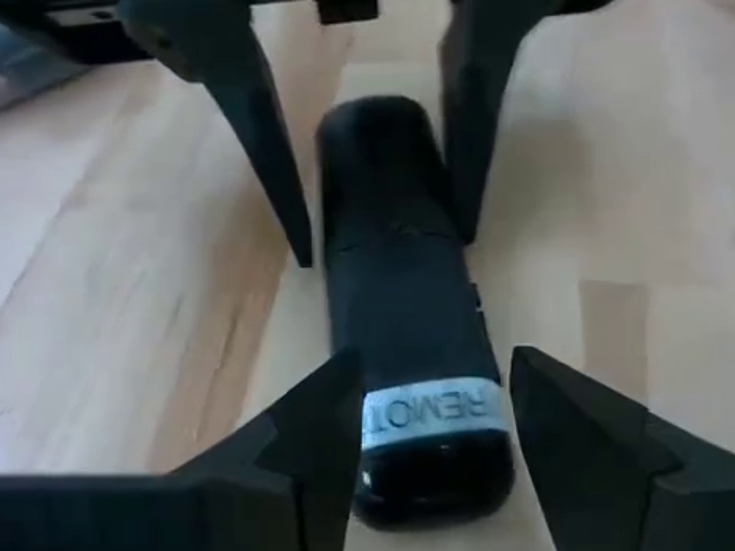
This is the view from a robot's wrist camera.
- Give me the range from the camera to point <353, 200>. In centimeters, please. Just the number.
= 14.7
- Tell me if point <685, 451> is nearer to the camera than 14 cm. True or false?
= true
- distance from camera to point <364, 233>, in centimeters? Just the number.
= 14.0
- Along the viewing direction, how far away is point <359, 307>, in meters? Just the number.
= 0.128
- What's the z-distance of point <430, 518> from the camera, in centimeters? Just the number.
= 10.6
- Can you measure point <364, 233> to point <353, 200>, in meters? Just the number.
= 0.013
